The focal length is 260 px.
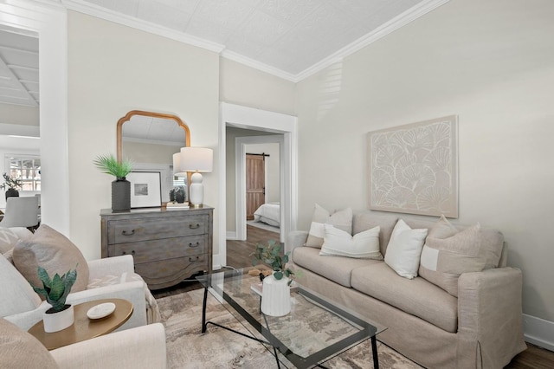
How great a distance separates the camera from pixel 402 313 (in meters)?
1.85

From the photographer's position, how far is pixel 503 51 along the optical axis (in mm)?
2154

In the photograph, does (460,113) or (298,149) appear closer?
(460,113)

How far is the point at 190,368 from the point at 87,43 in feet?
10.5

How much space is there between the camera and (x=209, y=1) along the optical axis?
8.63ft

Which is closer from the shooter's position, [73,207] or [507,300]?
[507,300]

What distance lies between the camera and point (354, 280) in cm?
223

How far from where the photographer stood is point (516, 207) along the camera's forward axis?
2074 mm

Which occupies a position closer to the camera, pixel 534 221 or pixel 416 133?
pixel 534 221

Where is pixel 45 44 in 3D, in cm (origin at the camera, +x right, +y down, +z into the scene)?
(-228, -138, 260)

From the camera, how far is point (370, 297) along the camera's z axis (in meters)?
2.11

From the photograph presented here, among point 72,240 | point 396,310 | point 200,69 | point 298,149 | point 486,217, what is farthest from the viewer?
point 298,149

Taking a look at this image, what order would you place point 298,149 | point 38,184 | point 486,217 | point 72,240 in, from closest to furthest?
1. point 486,217
2. point 72,240
3. point 298,149
4. point 38,184

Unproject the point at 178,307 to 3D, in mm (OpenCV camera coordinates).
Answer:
(-934, 1164, 2502)

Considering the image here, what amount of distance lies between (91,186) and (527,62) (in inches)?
161

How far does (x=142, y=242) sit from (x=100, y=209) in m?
0.65

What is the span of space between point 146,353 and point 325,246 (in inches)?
78.5

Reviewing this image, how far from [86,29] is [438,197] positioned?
3.95 m

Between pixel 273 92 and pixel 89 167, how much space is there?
2.75 metres

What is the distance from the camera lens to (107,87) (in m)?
2.86

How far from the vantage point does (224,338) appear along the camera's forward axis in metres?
1.99

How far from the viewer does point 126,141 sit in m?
3.00

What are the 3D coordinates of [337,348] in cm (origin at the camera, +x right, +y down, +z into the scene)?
(29, 80, 128)
